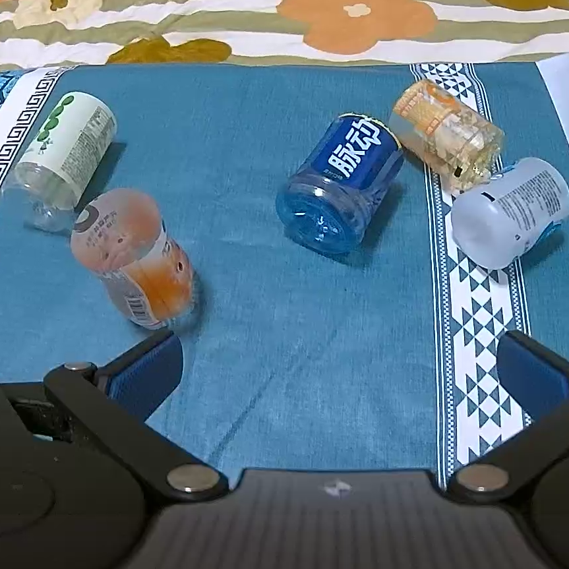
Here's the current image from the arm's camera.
**Question:** If you cut the photo vertically between the white cup at (513,213) and the blue cup at (345,183), would the blue cup at (345,183) be on the right-hand piece?
**Answer:** no

**Question:** To move the green-label cup at (68,150) toward the frame edge it is already nearest, should the wrist yaw right or left?
**Answer:** right

**Question:** If the orange cup at (134,259) were nudged slightly to the left in the image, would the gap between it and the white cup at (513,213) in the photo shrink?
**Answer:** no

**Question:** If the photo were rotated 180 degrees, would the blue cup at (345,183) be to the right or left of the green-label cup at (68,150)?
**Answer:** left

